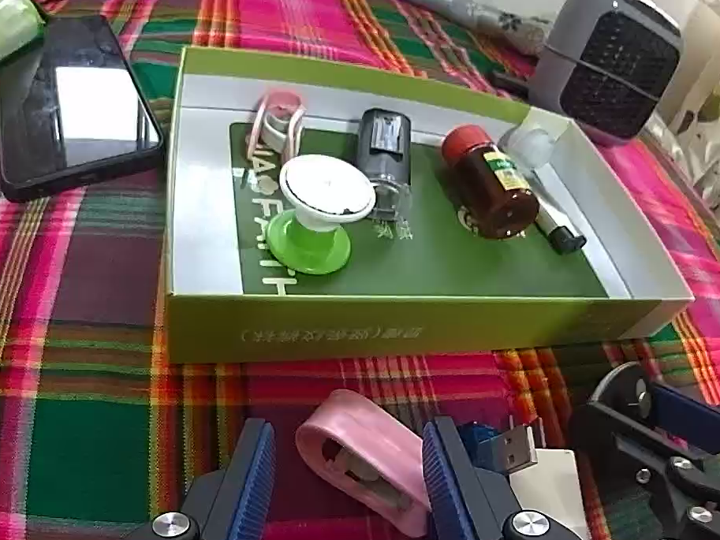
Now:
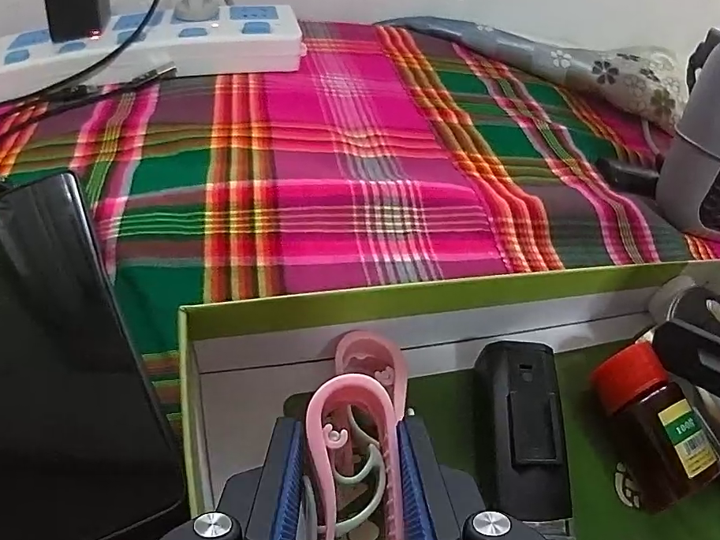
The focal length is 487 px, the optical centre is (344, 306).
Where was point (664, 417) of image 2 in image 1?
[485, 155]
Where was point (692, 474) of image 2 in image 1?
[506, 186]
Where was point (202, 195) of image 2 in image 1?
[190, 38]
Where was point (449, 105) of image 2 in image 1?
[373, 24]
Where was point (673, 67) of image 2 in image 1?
hidden
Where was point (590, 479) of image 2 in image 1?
[436, 204]
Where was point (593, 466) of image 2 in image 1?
[439, 198]
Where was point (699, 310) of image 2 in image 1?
moved
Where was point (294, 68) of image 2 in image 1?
out of view
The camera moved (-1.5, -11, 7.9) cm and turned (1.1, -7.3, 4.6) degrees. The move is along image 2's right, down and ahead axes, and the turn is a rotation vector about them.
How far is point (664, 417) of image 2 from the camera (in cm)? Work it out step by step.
In image 1: (485, 155)
Lens distortion: too large to triangulate
Depth by eye ≈ 13.0 cm
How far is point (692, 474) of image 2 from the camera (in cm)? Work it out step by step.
In image 1: (506, 186)
Lens distortion: too large to triangulate
Depth by eye ≈ 11.8 cm
